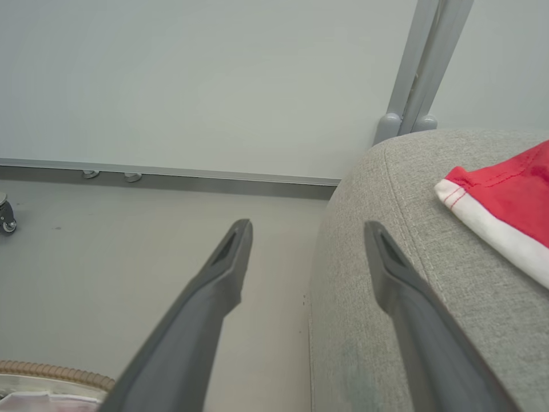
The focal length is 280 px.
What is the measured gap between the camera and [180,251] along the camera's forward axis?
1.823 ft

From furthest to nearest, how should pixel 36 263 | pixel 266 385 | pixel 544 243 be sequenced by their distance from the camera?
pixel 36 263 → pixel 266 385 → pixel 544 243

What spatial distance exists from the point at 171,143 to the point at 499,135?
1.754 feet

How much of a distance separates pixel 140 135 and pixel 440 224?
56.3 centimetres

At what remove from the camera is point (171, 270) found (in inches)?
20.68

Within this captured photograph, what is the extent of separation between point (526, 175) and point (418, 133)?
10.7cm

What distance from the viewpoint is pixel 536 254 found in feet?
0.393

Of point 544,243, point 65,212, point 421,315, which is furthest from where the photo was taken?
point 65,212

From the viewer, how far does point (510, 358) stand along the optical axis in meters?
0.107

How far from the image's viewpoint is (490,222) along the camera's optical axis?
13.9cm

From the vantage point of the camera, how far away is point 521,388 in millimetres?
99

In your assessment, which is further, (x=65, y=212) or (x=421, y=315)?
(x=65, y=212)

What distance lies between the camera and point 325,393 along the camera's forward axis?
20.7 cm

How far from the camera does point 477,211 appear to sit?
0.146 metres

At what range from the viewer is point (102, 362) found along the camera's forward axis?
415 millimetres

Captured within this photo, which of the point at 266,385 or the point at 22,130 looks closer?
the point at 266,385

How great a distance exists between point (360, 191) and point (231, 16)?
0.351 m

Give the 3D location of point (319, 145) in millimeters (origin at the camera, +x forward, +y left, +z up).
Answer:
(552, -89, 119)

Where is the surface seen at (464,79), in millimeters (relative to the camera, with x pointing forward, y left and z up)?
(444, -320, 214)

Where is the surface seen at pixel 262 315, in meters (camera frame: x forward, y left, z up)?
(0.464, 0.019, -0.180)

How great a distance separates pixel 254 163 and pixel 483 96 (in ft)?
1.456

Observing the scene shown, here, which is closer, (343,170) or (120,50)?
(120,50)

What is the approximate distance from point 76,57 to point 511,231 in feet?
2.026
